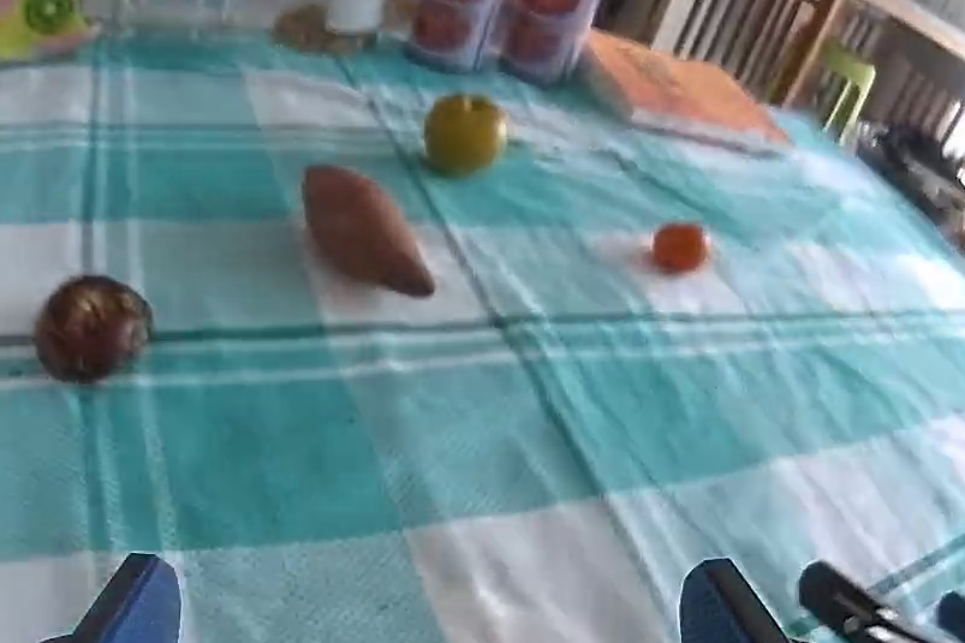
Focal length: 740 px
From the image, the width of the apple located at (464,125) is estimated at 1.8 inches.
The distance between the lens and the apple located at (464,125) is 15.7 inches.
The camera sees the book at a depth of 23.2 inches.
